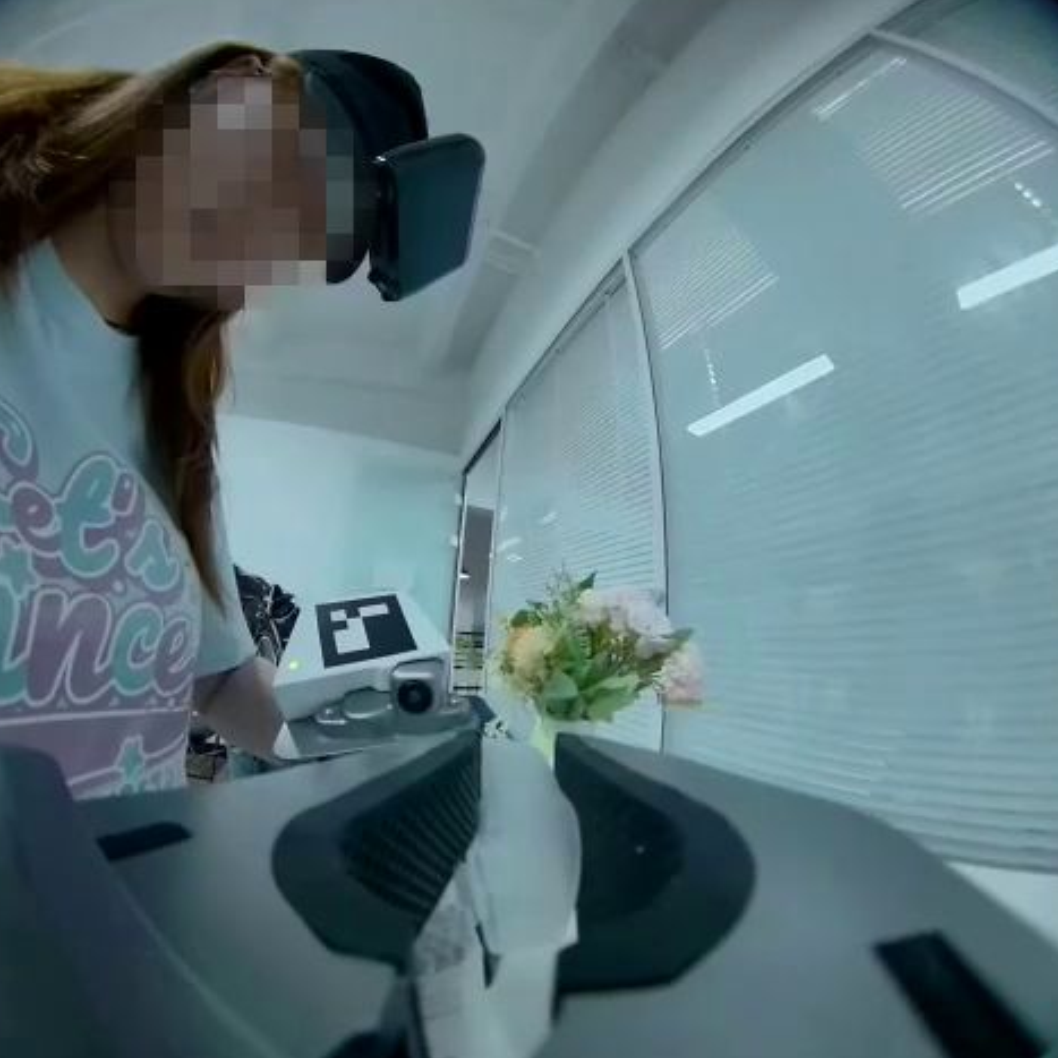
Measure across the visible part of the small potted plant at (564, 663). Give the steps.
Real size ≈ 17.4 cm
Edges: (506, 687), (668, 622)
Size in the image = √((668 − 506)² + (687 − 622)²) = 175 px
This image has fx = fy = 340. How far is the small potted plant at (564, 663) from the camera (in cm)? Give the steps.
Depth = focal length × real size / size in the image = 340 × 17.4 / 175 = 33.8 cm
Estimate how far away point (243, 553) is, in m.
2.09
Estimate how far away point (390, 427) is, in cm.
252.2
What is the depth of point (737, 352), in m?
0.56
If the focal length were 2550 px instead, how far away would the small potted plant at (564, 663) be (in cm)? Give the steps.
Depth = focal length × real size / size in the image = 2550 × 17.4 / 175 = 253.5 cm
